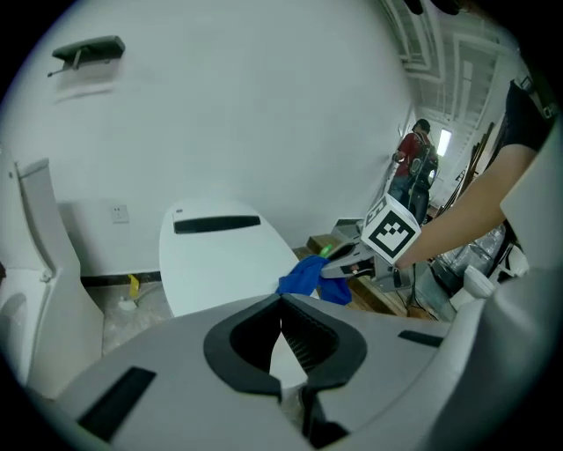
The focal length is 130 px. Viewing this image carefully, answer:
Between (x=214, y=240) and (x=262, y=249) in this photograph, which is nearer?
(x=214, y=240)

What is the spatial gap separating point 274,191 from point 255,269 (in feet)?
1.687

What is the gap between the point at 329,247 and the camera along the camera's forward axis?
3.032ft

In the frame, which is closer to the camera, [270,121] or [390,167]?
[270,121]

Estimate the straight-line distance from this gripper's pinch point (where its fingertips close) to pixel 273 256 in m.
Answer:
0.327

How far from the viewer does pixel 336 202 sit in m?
1.192

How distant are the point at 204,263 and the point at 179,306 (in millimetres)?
124

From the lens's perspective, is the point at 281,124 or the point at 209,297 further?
the point at 281,124

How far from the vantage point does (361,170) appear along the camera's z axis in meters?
1.155

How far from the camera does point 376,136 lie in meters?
1.018

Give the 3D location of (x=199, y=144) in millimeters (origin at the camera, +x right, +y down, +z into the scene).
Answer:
(-327, -331, 432)

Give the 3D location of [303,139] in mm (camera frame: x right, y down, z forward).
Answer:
(124, -494, 670)

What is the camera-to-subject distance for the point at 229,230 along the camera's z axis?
17.12 inches

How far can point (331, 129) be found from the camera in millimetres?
726

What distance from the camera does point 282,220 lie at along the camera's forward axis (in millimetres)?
932

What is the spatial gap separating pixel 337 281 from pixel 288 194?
65.6 cm

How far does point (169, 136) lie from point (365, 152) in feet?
4.783

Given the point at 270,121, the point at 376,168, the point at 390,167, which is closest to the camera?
the point at 270,121

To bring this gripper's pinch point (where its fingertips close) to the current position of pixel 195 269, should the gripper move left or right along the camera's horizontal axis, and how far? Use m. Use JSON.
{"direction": "left", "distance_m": 0.219}

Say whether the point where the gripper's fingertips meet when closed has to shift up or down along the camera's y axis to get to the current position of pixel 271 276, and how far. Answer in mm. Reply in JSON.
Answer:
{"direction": "down", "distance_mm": 91}

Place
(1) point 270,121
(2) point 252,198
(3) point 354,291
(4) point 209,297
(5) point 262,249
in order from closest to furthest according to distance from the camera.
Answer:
(4) point 209,297
(5) point 262,249
(1) point 270,121
(2) point 252,198
(3) point 354,291

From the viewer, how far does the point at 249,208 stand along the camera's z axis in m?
0.586

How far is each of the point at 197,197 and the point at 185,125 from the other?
30.8 centimetres

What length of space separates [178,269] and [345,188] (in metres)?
1.309

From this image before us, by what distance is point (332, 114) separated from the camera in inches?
26.17

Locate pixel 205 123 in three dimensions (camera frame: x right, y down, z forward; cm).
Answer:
(-29.5, -40.3, 40.1)

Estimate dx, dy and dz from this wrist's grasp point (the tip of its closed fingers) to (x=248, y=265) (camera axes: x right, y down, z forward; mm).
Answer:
(-102, 59, 259)
